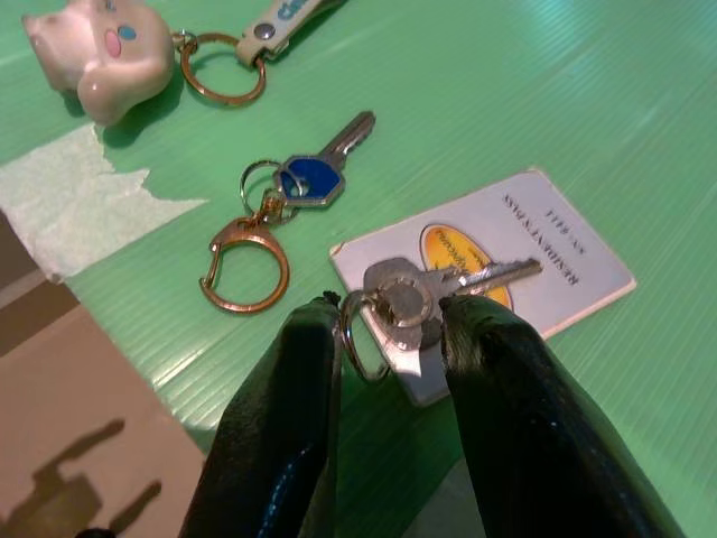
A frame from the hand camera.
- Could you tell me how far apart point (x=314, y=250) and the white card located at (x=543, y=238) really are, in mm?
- 74 mm.
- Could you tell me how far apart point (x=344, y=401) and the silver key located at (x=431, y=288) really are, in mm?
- 40 mm.
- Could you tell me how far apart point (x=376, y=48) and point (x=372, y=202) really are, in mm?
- 75 mm.
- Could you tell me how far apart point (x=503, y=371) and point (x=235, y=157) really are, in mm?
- 109 mm.
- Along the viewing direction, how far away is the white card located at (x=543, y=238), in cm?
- 14.4 cm.
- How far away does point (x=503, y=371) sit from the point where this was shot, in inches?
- 2.8 in.
